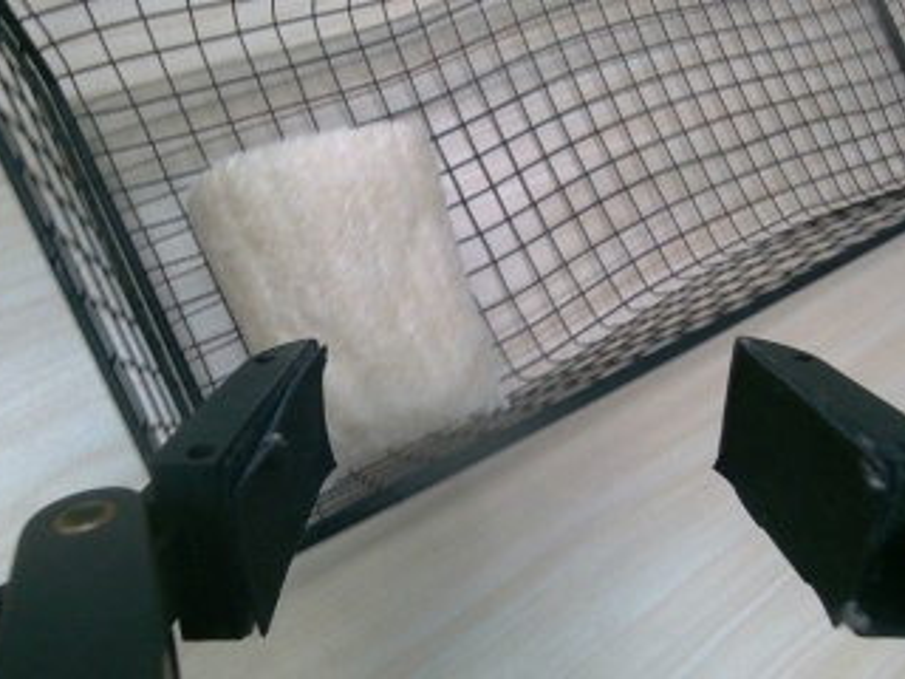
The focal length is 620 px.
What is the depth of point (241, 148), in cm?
20.1
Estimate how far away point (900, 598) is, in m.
0.070
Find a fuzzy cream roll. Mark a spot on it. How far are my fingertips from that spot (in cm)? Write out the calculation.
Where the fingertips would meet: pixel (519, 380), depth ≈ 11.4 cm
Fuzzy cream roll: pixel (318, 207), depth ≈ 13.8 cm
Ahead = object depth - fingertip depth = 13.8 - 11.4 = 2.4 cm
Right of the fingertips ≈ -4.3 cm
Down from the fingertips ≈ -3.7 cm
Distance = √(ahead² + right² + down²) = √(2.4² + (-4.3)² + (-3.7)²) = 6.2 cm
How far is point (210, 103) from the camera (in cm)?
19.9
